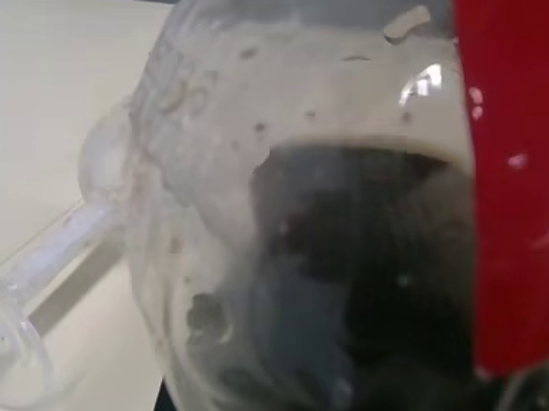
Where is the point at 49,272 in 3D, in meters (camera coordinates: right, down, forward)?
(-0.083, 0.025, 0.218)

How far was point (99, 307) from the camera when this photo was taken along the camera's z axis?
24.5cm

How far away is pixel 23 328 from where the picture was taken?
18.3cm

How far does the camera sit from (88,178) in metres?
0.26

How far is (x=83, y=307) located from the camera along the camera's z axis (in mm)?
246

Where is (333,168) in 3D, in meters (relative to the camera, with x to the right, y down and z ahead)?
(0.018, -0.011, 0.168)

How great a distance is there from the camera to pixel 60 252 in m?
0.22

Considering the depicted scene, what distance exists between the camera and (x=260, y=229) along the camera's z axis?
0.16 metres

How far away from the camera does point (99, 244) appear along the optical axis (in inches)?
10.87

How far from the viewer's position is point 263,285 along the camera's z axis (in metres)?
0.14

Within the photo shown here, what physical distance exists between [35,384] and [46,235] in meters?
0.10

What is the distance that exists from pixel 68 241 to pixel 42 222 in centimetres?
8.7

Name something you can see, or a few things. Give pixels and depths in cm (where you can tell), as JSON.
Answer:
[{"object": "drink", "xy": [402, 384], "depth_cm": 6.4}, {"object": "bottle", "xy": [430, 269]}]

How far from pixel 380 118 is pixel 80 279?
0.493 feet

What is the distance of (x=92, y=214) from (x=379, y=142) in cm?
12.2
